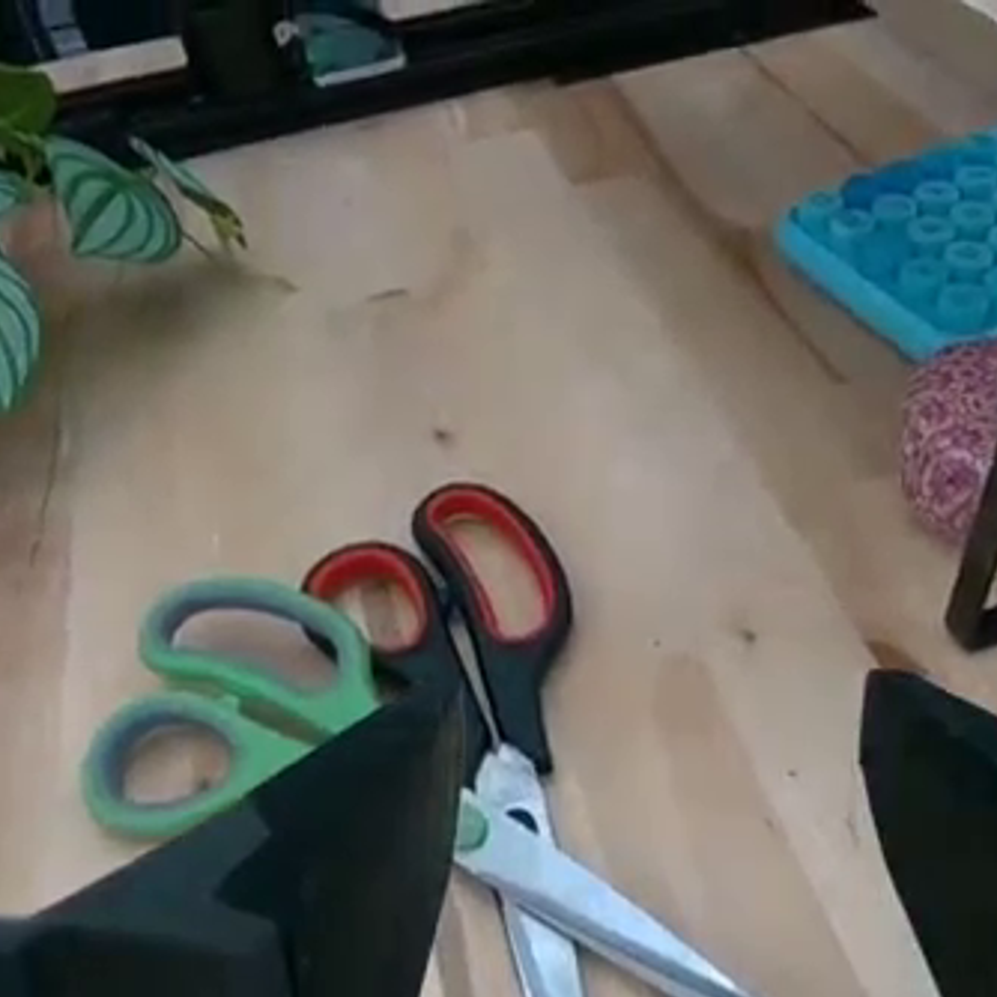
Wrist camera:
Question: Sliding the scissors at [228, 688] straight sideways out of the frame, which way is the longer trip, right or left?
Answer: Right.

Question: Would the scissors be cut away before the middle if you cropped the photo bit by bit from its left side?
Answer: Yes.

